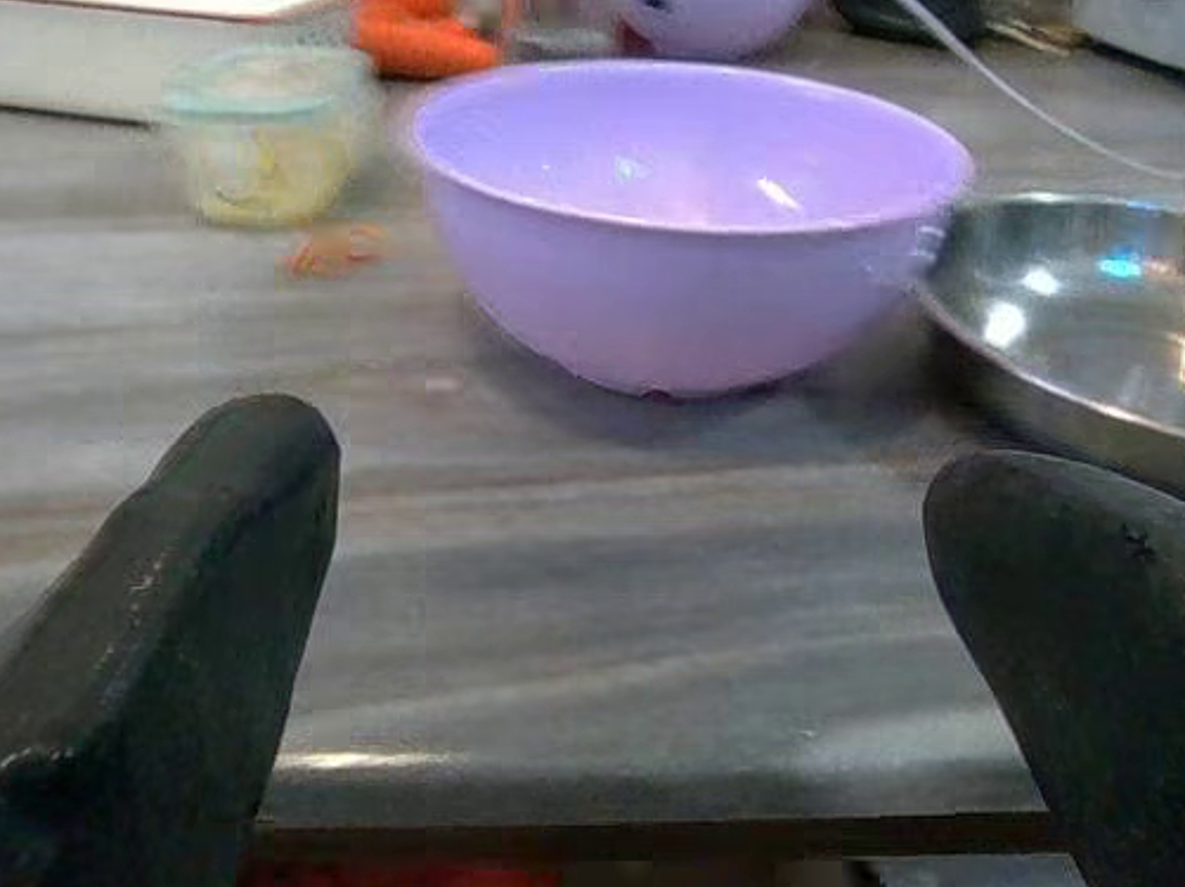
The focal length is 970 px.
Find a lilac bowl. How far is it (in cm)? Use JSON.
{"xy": [684, 230], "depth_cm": 19.1}
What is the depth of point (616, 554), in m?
0.203
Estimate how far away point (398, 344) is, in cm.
27.6
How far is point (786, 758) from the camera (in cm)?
16.5
